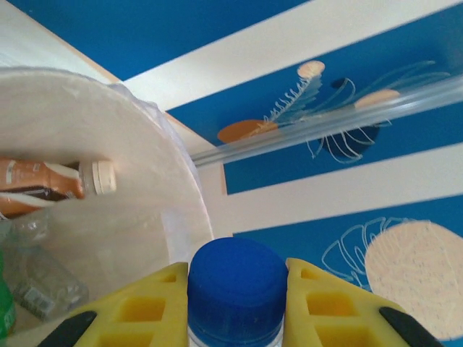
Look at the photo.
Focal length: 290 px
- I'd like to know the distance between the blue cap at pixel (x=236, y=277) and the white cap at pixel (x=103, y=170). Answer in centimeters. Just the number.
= 24.1
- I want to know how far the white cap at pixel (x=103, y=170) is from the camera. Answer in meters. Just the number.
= 0.278
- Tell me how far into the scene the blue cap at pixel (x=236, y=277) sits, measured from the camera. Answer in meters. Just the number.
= 0.075
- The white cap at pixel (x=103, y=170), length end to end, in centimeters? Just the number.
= 3.3
